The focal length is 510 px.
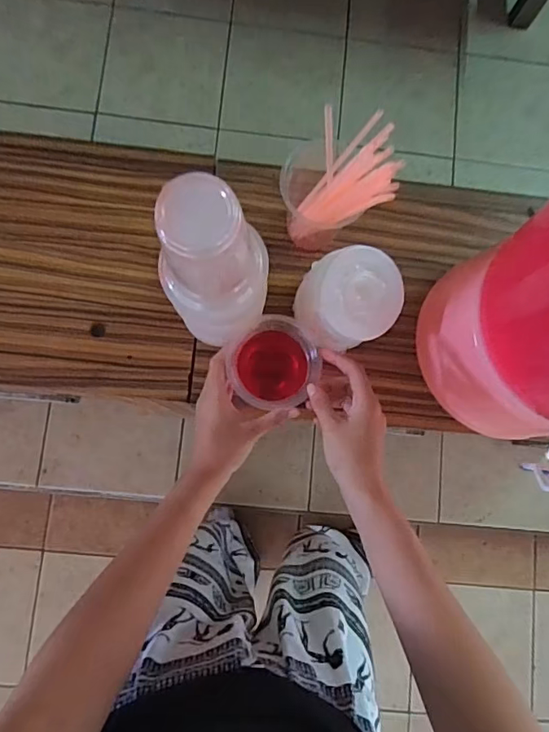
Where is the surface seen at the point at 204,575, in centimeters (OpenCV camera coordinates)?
(-9.4, 28.3, 68.5)

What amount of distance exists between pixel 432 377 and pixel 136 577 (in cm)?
37.0

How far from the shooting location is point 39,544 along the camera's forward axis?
1232 millimetres

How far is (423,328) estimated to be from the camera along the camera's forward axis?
1.935 feet

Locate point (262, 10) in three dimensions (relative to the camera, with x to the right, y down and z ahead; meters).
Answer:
(-0.032, -0.961, 1.372)

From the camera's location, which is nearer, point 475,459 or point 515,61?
point 475,459

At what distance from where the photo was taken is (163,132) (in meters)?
1.29

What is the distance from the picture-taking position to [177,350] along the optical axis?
581 mm

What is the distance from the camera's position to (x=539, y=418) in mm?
453

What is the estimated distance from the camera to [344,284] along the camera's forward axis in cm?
49.3

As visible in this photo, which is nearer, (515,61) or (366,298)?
(366,298)

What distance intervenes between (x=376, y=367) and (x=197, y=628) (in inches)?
13.70

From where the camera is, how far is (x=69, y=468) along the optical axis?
3.790ft

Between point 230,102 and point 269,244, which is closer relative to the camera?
point 269,244

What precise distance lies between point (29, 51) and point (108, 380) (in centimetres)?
118.2

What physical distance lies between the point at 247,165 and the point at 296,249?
117 millimetres

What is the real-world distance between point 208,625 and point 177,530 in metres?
0.19

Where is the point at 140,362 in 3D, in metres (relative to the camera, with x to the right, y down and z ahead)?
(-0.153, -0.004, 0.580)

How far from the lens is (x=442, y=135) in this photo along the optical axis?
4.313 feet

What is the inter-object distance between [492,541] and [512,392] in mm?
984

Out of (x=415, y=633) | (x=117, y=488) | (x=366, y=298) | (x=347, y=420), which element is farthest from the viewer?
(x=117, y=488)

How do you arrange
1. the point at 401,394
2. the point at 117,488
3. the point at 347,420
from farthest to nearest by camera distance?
the point at 117,488 > the point at 401,394 > the point at 347,420

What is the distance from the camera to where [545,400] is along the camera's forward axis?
0.43 m
